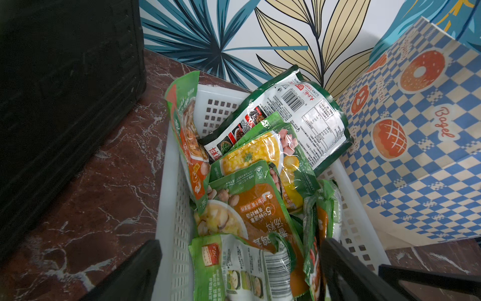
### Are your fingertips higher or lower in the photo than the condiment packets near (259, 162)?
lower

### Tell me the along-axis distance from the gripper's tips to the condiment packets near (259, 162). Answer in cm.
14.4 centimeters

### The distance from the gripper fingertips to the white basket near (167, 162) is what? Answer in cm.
11.8 centimeters

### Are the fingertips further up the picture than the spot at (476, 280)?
yes

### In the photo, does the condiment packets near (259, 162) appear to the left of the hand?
no

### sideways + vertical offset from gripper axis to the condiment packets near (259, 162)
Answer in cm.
right by 2.8 centimeters, then down by 3.5 centimeters

